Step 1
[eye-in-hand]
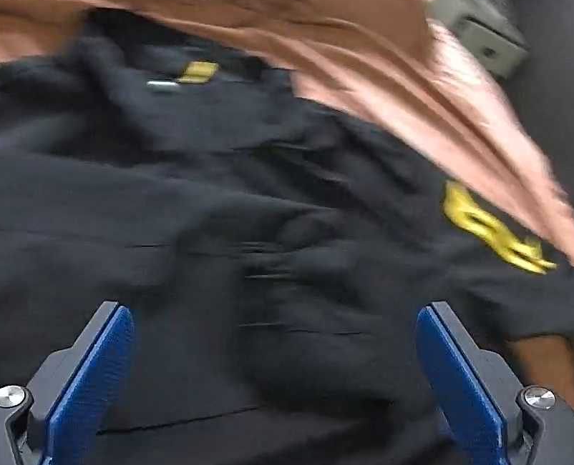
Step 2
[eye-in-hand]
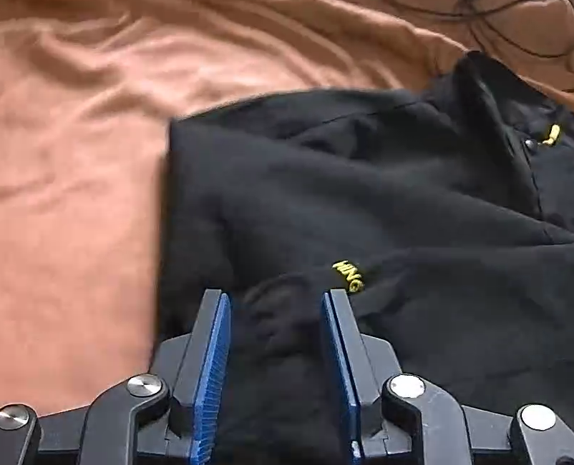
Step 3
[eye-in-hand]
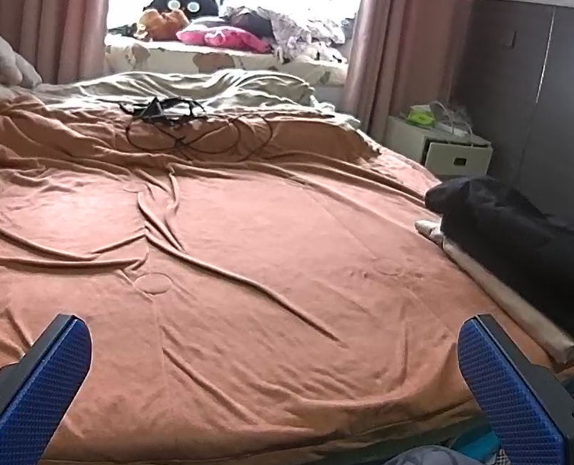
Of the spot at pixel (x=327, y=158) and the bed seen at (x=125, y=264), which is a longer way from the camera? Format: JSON {"answer": "spot at pixel (x=327, y=158)"}
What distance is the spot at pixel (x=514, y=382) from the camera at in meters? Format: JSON {"answer_m": 0.091}
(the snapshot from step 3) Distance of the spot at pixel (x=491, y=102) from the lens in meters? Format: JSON {"answer_m": 1.964}
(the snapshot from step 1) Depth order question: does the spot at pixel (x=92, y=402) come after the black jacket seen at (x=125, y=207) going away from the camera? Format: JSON {"answer": false}
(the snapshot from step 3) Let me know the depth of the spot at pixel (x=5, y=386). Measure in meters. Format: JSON {"answer_m": 0.082}
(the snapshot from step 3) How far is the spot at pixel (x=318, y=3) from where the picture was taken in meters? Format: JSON {"answer_m": 2.685}
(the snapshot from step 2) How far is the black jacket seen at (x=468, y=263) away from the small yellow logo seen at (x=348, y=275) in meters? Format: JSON {"answer_m": 0.084}
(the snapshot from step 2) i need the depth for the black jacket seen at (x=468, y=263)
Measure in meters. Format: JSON {"answer_m": 0.252}
